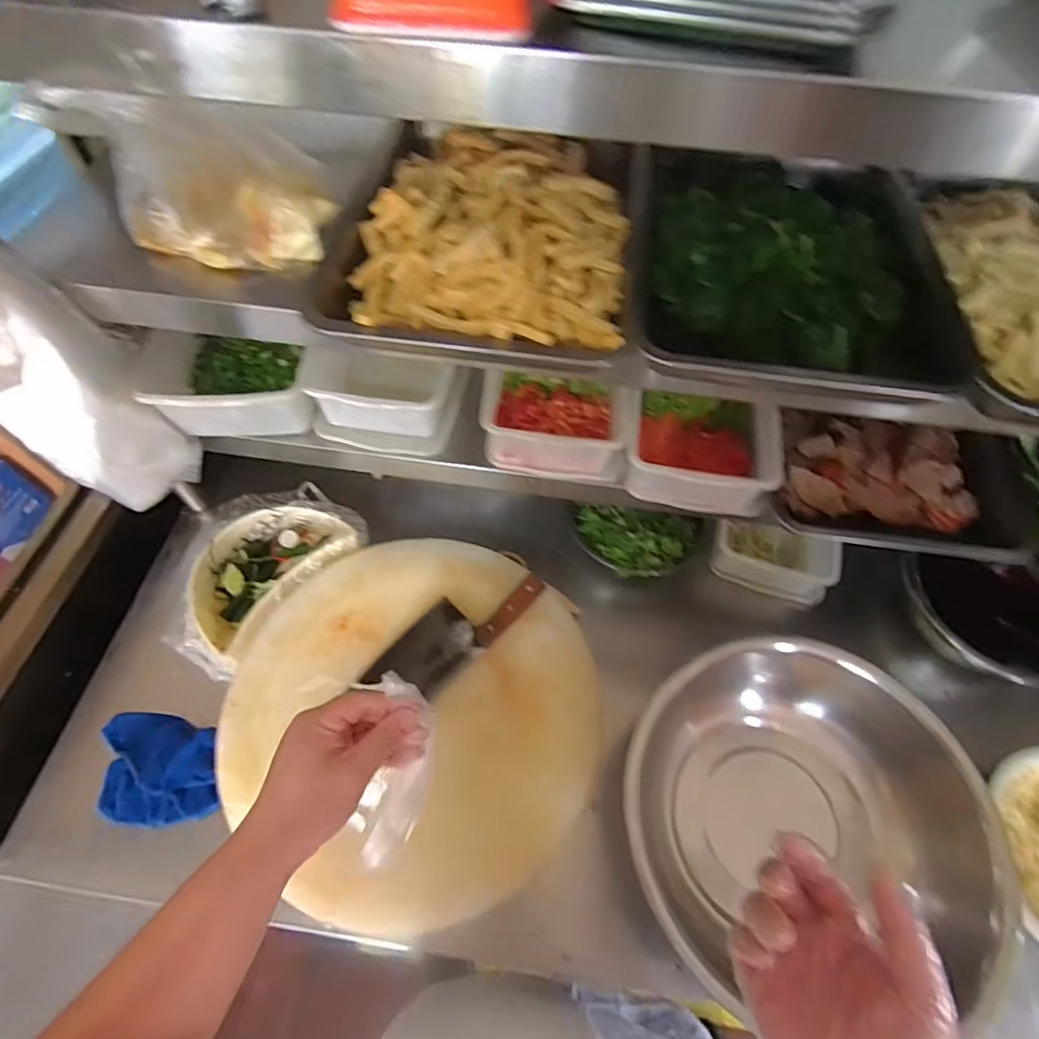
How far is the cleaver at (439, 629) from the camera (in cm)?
75.1
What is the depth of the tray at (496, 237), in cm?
55.3
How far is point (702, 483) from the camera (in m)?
0.66
